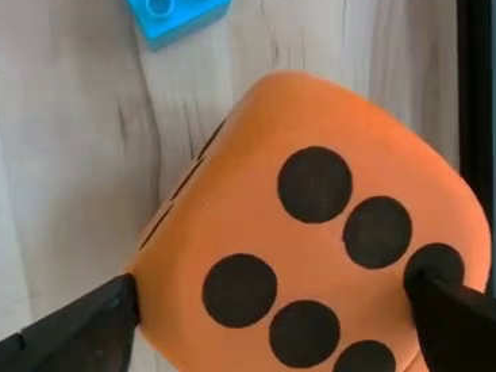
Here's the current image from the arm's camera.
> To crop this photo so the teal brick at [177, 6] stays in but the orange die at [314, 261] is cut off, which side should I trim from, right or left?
Right
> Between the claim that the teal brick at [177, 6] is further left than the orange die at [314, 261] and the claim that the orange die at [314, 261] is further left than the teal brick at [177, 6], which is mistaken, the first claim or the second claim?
The second claim
